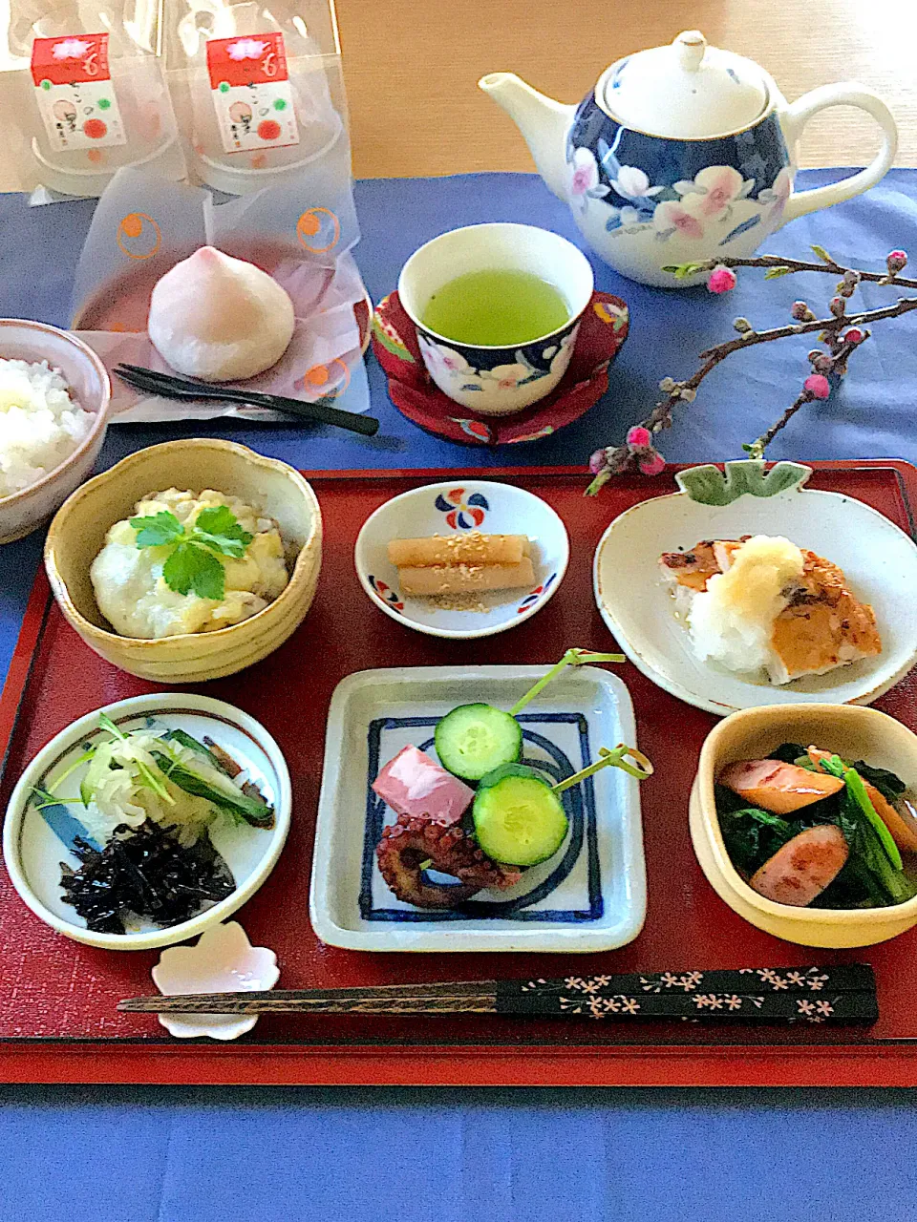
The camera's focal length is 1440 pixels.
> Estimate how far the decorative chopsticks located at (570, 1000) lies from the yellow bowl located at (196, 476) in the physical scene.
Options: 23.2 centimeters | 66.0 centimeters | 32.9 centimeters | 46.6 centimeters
23.2 centimeters
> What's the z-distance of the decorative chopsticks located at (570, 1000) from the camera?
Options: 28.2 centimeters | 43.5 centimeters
43.5 centimeters
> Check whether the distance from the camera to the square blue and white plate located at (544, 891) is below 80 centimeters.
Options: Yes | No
Yes
